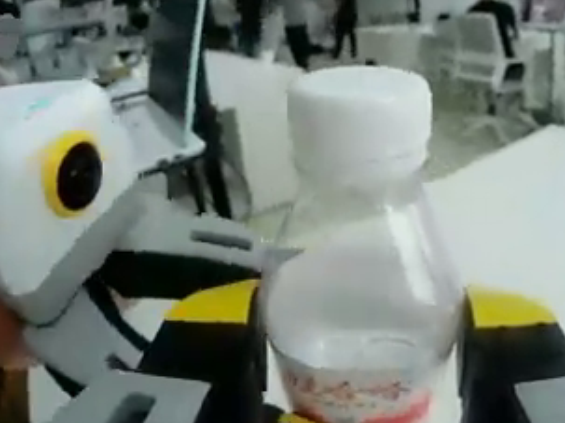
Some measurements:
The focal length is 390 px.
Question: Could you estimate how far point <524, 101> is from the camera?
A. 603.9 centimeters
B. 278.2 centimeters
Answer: B

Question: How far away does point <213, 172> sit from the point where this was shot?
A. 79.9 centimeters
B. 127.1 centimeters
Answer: A

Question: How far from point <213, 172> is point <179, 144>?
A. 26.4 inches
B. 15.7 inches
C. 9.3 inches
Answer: C

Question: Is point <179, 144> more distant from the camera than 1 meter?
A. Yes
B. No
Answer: B

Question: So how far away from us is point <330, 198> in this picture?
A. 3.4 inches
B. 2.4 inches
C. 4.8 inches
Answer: A

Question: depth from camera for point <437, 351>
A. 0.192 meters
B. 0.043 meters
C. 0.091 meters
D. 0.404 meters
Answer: C

